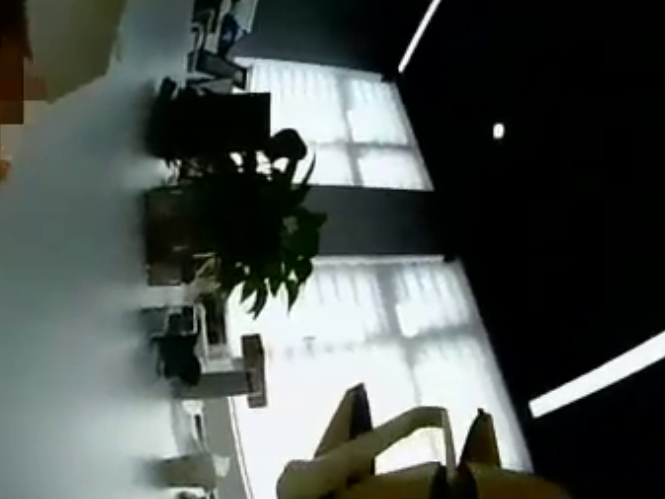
Out of the spot at [261, 476] and the spot at [267, 328], which one is the farther away?
=> spot at [267, 328]
Find the depth of the spot at [223, 427]. Measure in m. Digits only.
=> 2.10
Compared with the spot at [350, 70], is the spot at [391, 243] closer to the camera?
=> Yes.
distance from the spot at [223, 427] to the spot at [391, 243]? Measure in m. Digits only.
=> 1.70
camera to the spot at [316, 190] distance pls
Measure in m. Digits only.
=> 3.06
What depth would a depth sensor at the camera report for the spot at [379, 204]? Measure in m. Digits only.
=> 3.14
